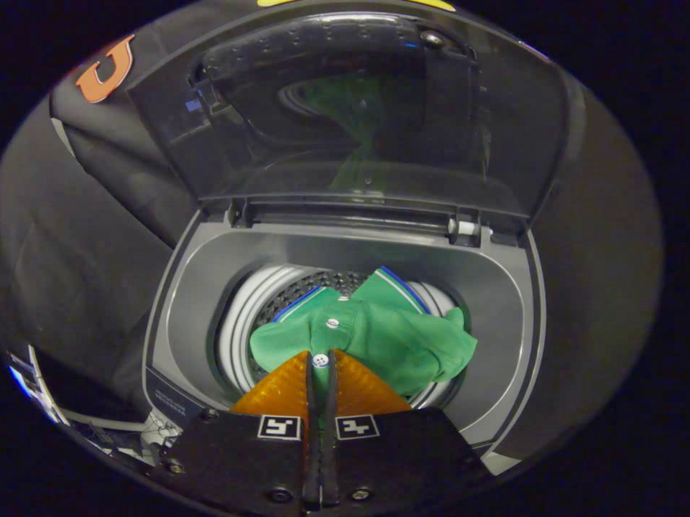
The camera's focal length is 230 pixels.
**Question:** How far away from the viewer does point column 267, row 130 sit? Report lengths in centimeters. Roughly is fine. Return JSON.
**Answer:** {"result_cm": 17}

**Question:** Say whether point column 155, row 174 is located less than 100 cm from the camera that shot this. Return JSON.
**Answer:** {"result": true}

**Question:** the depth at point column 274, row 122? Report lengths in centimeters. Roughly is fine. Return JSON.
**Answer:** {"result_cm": 16}

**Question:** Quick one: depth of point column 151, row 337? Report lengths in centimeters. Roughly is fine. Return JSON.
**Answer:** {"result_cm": 17}

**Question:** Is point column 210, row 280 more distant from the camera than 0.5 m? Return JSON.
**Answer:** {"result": false}

